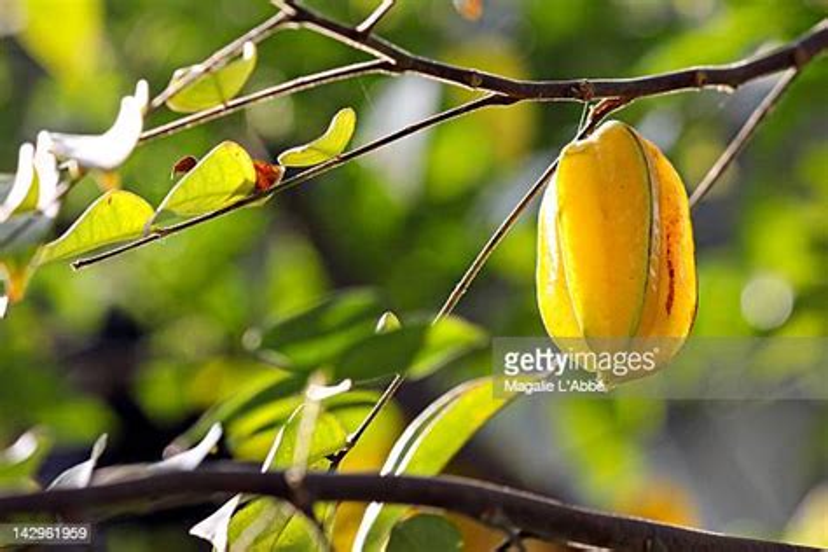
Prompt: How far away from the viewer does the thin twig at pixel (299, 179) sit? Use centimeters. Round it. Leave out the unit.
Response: 81

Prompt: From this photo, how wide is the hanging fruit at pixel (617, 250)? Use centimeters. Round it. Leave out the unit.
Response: 6

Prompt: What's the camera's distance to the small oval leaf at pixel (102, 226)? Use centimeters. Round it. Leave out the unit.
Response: 82

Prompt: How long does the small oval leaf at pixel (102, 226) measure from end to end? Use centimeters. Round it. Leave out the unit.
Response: 4

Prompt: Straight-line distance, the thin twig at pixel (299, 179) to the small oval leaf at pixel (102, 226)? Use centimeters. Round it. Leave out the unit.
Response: 7

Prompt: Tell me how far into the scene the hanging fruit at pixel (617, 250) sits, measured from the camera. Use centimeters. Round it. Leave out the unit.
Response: 86

